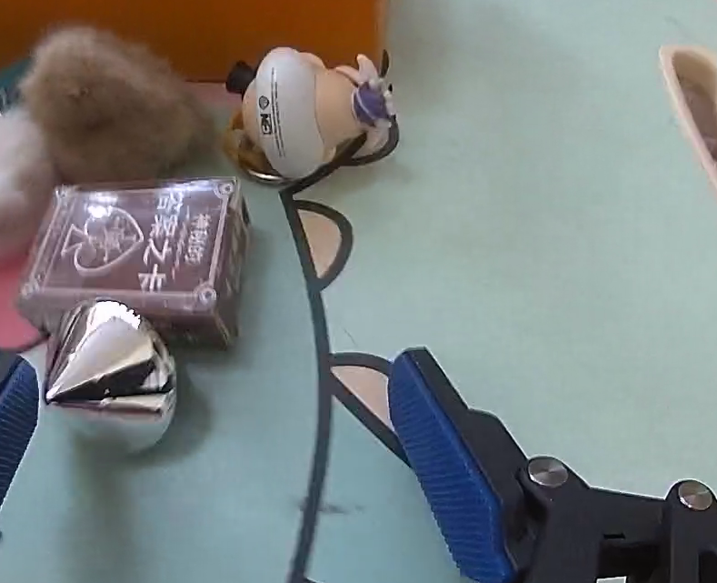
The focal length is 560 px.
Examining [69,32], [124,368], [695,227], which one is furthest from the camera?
[695,227]

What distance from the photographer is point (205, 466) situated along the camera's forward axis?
0.122 metres

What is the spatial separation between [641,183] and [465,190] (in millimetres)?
61

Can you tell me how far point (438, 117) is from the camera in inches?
7.07

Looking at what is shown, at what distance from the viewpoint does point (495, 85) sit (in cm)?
18.8

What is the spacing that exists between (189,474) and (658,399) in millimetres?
117

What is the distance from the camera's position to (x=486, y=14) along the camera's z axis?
0.212m

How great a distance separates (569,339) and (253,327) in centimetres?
8.2

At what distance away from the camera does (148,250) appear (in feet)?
0.421

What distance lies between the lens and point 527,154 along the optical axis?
17.1 centimetres

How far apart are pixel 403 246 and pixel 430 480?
74 millimetres

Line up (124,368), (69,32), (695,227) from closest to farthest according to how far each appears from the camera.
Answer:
1. (124,368)
2. (69,32)
3. (695,227)

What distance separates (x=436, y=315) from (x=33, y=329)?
0.363 ft

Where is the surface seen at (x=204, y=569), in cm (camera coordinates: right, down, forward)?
(-3.0, 6.2, 11.0)

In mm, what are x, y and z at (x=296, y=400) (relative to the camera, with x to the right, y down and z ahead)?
(-14, 26, 131)

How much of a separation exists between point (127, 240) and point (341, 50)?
0.093 meters

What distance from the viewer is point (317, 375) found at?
13.5cm

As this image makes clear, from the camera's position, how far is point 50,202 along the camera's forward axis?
0.138m

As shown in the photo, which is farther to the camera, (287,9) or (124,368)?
(287,9)

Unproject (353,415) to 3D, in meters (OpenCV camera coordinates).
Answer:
(0.000, 0.029, 0.129)

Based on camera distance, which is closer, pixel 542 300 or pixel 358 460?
pixel 358 460

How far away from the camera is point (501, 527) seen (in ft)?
0.234

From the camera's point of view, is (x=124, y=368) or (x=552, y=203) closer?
(x=124, y=368)
